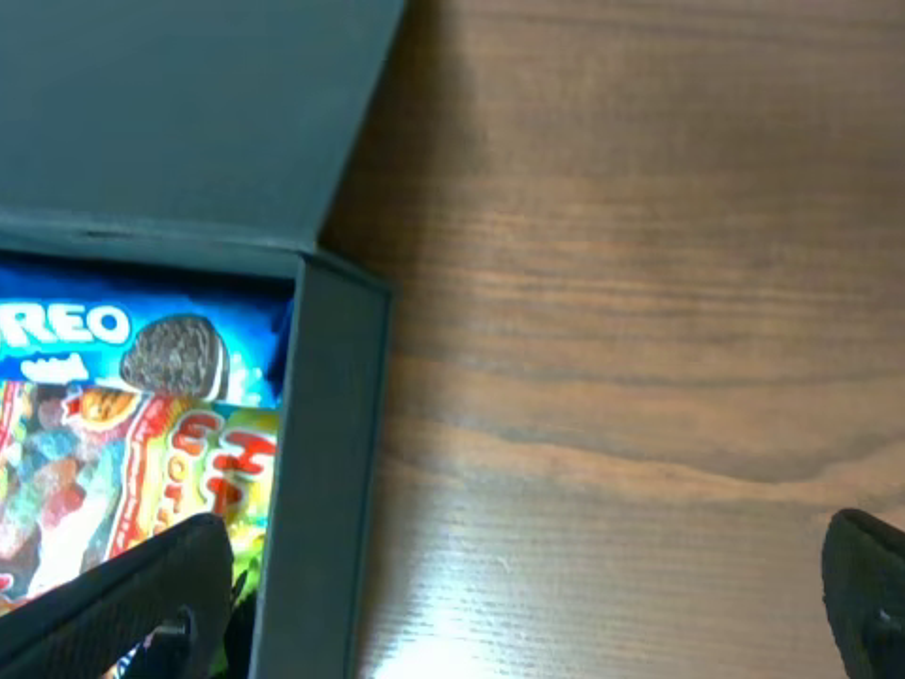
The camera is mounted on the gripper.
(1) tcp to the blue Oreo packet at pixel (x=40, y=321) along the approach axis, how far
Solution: about 133mm
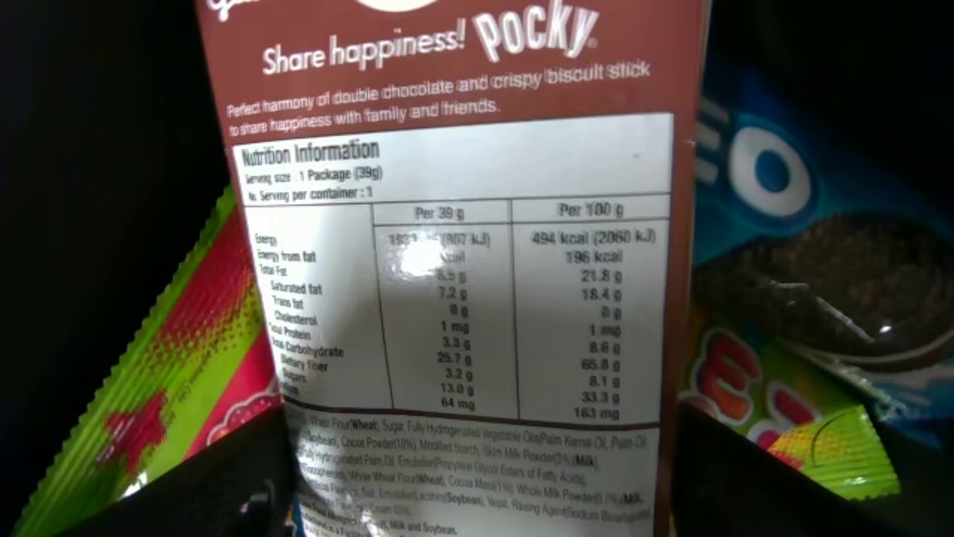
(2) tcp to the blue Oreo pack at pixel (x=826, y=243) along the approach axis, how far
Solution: about 13mm
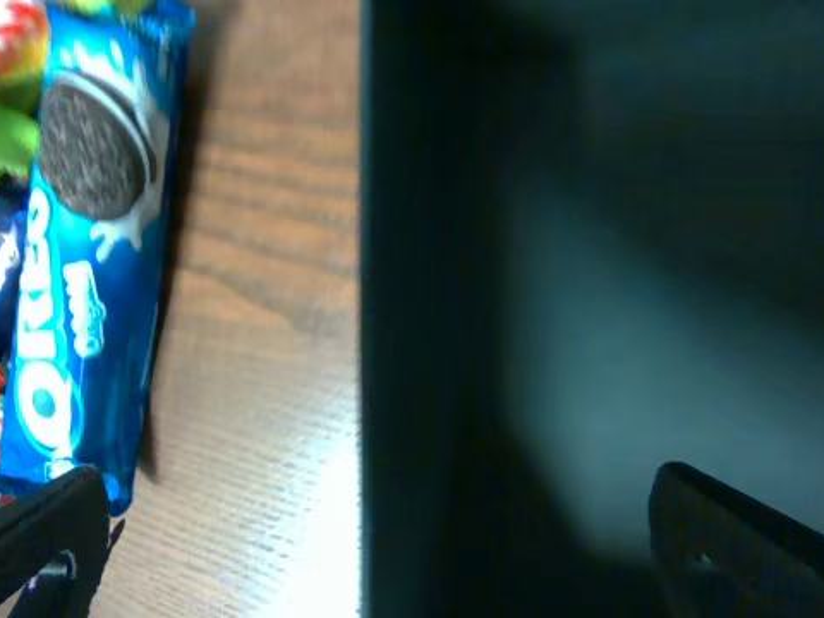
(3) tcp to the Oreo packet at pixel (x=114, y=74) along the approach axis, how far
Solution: about 122mm
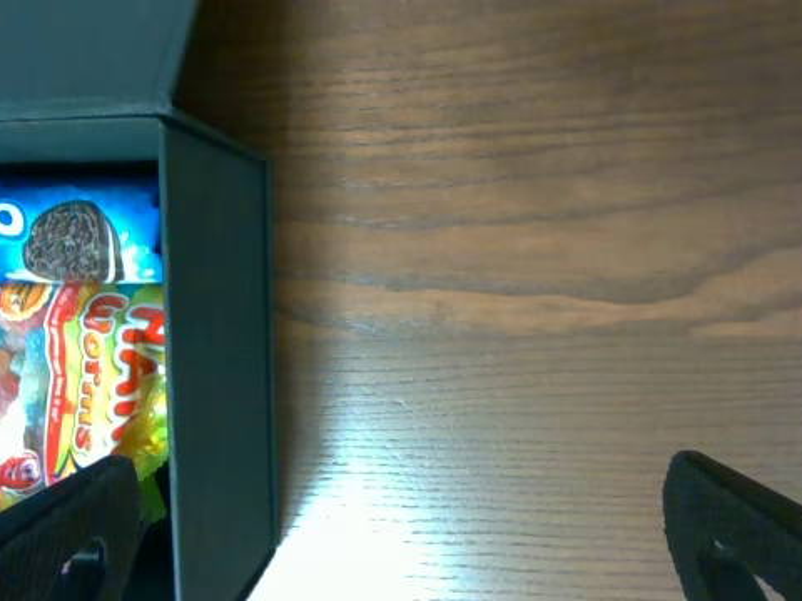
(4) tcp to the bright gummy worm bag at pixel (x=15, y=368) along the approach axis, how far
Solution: about 125mm
